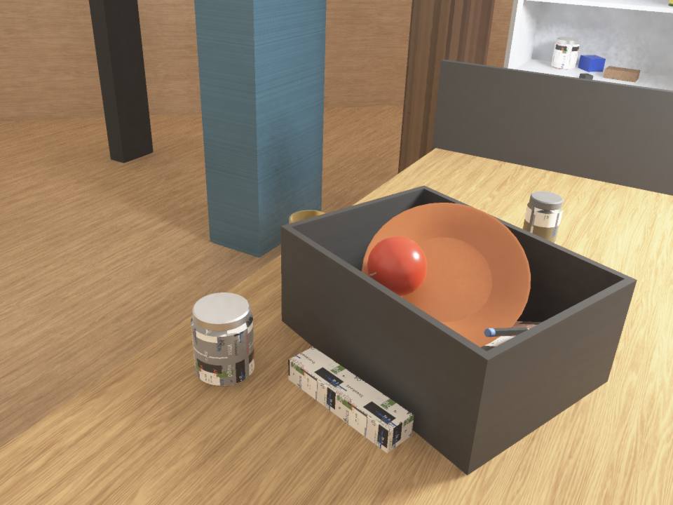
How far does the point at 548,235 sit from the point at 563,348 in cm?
40.5

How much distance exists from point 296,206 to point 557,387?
1.914 meters

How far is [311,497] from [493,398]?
234mm

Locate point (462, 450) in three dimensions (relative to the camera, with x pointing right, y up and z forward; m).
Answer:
(0.149, -0.234, 0.754)

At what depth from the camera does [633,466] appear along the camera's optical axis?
78.1 cm

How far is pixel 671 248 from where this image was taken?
1.317 m

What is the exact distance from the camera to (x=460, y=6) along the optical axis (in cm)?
234.8

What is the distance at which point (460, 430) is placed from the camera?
74.7 cm

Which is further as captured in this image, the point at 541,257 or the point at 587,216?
the point at 587,216

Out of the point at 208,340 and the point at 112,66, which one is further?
the point at 112,66

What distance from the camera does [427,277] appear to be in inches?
36.24

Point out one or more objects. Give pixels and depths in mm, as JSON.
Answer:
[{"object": "plate", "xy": [464, 267], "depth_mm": 922}, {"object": "box", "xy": [351, 399], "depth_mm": 818}]

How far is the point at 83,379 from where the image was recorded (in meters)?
1.827

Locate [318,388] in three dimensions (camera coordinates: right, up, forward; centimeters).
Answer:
(-2.4, -18.1, 85.4)

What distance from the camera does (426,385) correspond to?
2.546ft

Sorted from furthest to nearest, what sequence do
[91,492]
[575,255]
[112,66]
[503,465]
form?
[112,66]
[575,255]
[503,465]
[91,492]

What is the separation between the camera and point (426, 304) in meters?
0.901

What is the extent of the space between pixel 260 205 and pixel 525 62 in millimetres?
1106
